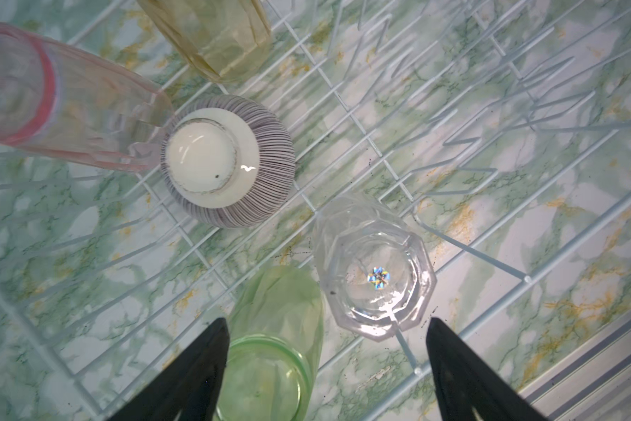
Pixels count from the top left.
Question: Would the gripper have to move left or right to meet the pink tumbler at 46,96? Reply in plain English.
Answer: Relative to my fingers, the pink tumbler at 46,96 is on my left.

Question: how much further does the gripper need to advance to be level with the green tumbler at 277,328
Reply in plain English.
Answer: The green tumbler at 277,328 lies ahead of the gripper tips, along the gripper axis, by 3.5 cm.

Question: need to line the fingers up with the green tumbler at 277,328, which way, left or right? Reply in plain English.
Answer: The side of the gripper that the green tumbler at 277,328 is on is the left.

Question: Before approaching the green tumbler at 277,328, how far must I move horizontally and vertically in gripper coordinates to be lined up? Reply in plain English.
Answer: To center the green tumbler at 277,328 on the tool axis, the gripper moves 2.9 cm left and 4.7 cm down.

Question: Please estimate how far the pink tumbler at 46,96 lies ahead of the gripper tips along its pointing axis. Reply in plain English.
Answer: Projected onto the approach axis, the distance from the fingertips to the pink tumbler at 46,96 comes to 8.2 cm.

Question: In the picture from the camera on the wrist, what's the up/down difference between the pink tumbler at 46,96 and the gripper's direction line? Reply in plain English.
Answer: The tool-frame vertical offset from the gripper line to the pink tumbler at 46,96 comes out to 7.3 cm up.

